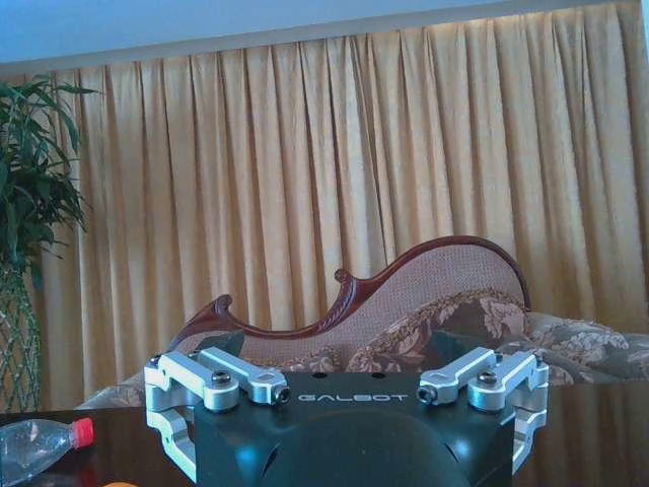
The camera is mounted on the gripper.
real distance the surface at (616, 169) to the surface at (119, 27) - 9 feet
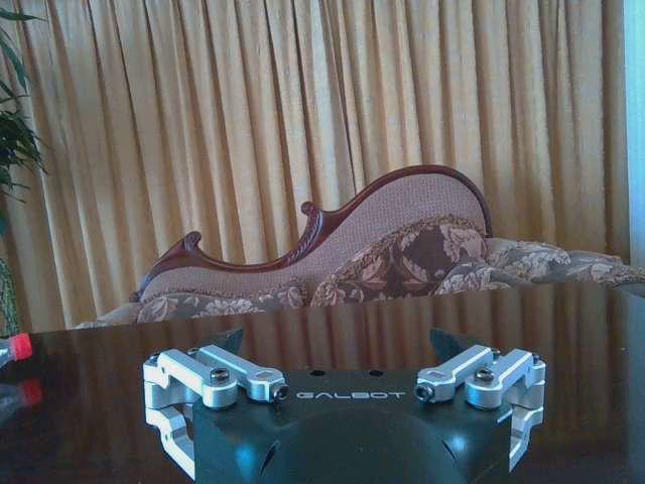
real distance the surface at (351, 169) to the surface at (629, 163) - 4 feet
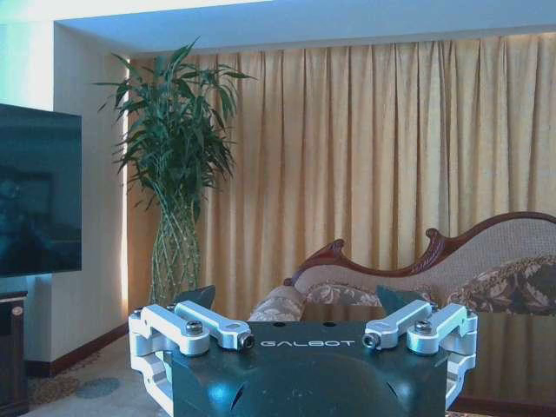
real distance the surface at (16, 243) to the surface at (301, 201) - 6 feet
